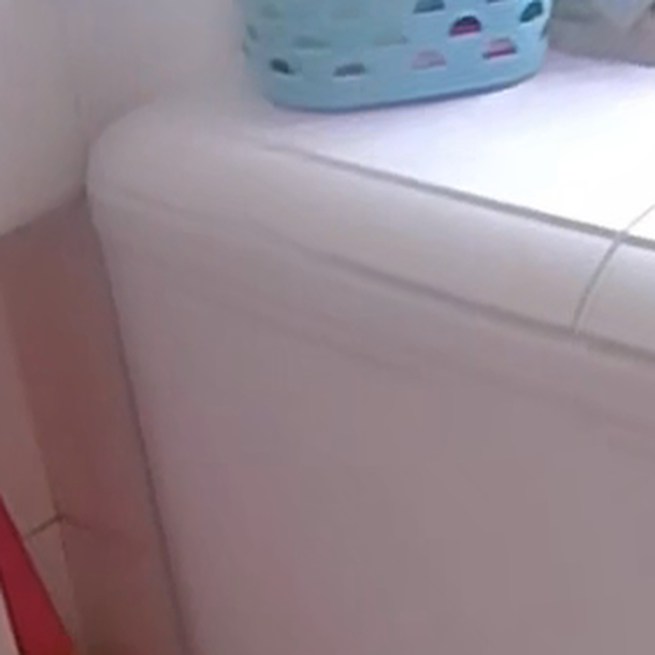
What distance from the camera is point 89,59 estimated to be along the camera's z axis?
966 mm

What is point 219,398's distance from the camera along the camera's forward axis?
100.8 cm

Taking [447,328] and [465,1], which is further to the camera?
[465,1]

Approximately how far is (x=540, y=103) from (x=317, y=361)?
26.1 centimetres

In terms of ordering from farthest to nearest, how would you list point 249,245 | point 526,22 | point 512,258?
point 526,22 → point 249,245 → point 512,258

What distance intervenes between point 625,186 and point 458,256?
270mm

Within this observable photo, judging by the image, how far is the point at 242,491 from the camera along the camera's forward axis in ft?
3.51

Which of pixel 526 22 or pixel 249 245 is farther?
pixel 526 22

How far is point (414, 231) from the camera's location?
0.82 m

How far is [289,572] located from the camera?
110.5 cm

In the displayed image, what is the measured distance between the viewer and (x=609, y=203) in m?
1.03

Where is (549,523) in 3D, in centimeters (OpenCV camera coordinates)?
(14.9, 13.2, 88.7)

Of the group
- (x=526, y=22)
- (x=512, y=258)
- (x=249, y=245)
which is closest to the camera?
(x=512, y=258)

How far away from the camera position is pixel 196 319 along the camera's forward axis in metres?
0.96

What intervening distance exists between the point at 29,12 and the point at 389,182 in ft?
0.90

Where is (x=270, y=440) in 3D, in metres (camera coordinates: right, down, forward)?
(-0.043, 0.085, 1.006)

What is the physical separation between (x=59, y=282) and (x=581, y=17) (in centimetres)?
46.0

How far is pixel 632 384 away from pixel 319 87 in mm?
336

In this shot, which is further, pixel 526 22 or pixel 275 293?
pixel 526 22

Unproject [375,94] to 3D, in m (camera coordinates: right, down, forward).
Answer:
(0.034, -0.162, 0.948)

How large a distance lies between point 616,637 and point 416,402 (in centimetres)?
24.1

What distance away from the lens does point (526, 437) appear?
0.82 m

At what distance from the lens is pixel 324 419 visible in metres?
0.94
